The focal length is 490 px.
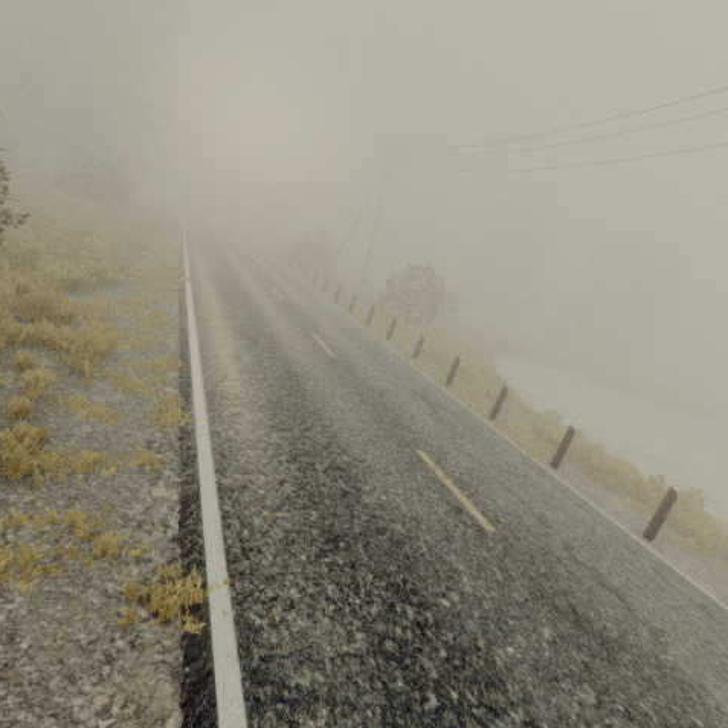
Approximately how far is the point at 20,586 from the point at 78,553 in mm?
528

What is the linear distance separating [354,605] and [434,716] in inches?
42.6

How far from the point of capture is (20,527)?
13.4 feet

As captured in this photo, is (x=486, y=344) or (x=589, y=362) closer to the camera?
(x=486, y=344)

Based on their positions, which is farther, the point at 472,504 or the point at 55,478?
the point at 472,504

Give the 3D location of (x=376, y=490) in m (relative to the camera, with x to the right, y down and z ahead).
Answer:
(0.16, 1.68, 6.40)

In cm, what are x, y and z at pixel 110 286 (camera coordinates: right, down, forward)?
(-677, -206, 1309)

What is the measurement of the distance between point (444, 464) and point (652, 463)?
42.2 ft

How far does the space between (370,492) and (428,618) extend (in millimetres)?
2114

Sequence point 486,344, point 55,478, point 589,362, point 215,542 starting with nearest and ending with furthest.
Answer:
1. point 215,542
2. point 55,478
3. point 486,344
4. point 589,362

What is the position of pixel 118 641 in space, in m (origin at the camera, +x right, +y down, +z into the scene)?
(-1.73, 1.97, 3.39)

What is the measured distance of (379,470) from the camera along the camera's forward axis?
702 centimetres

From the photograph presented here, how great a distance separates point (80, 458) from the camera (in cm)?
507

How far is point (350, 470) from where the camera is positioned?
6722 mm

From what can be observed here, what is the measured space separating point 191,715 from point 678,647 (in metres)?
5.16

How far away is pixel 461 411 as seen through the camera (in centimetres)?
1249

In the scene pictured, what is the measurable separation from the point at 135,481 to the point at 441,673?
3.61 metres

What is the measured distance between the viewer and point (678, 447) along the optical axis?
914 inches

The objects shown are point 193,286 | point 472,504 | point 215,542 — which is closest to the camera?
point 215,542

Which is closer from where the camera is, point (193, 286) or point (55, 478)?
point (55, 478)

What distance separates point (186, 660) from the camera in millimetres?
3376
